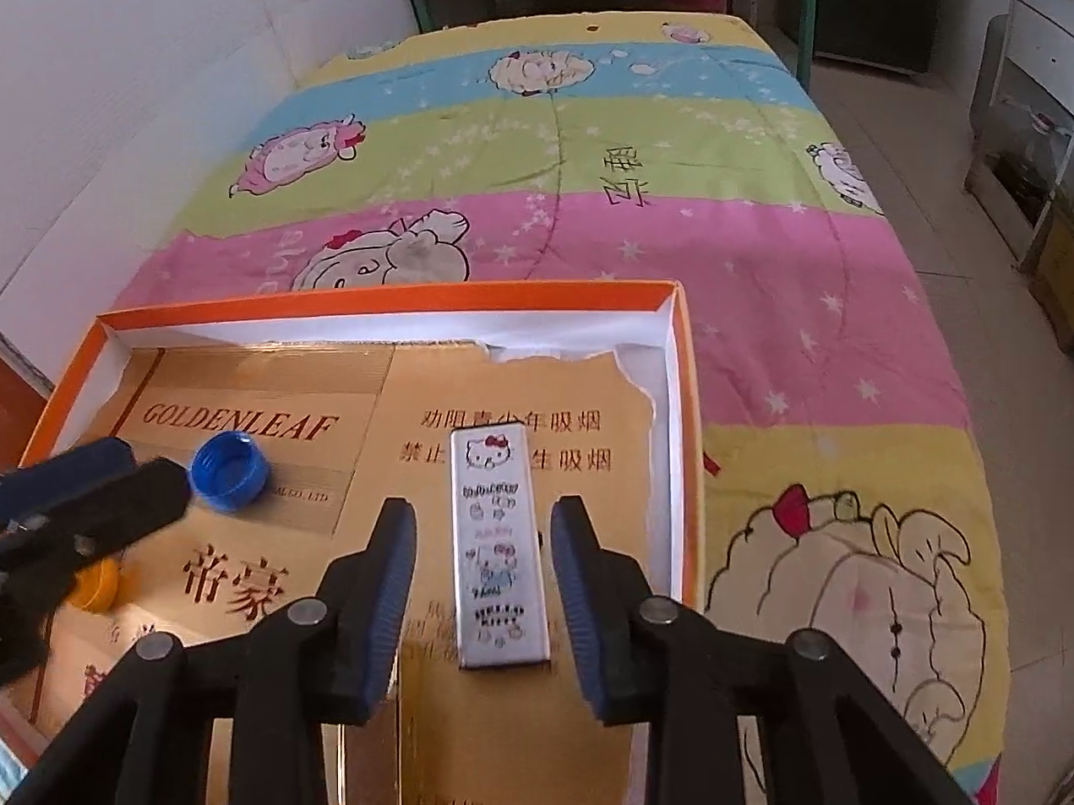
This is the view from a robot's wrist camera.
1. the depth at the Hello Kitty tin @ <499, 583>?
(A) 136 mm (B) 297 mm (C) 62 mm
A
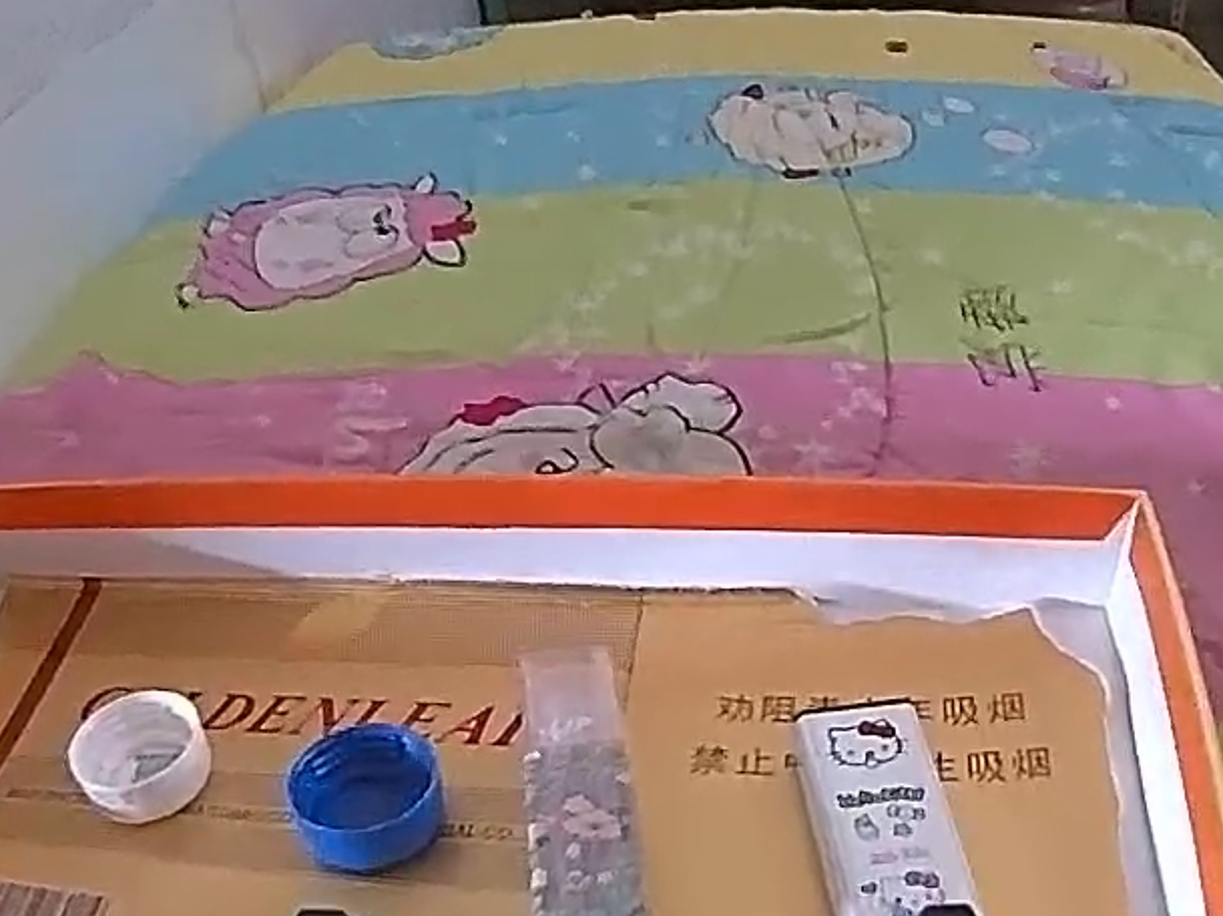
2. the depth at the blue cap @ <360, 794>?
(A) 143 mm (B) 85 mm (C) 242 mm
C
